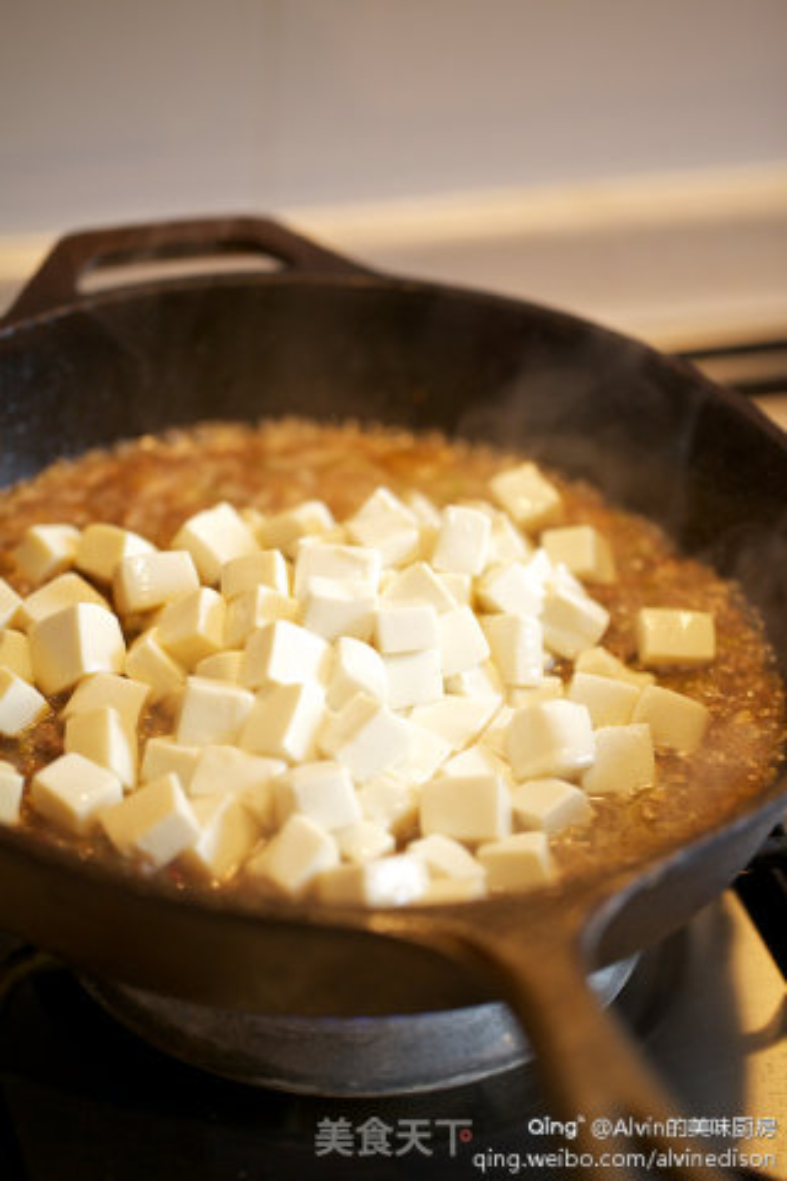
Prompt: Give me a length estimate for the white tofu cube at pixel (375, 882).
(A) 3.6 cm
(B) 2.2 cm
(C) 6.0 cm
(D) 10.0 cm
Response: (B) 2.2 cm

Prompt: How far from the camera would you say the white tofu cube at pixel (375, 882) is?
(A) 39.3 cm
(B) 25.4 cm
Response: (A) 39.3 cm

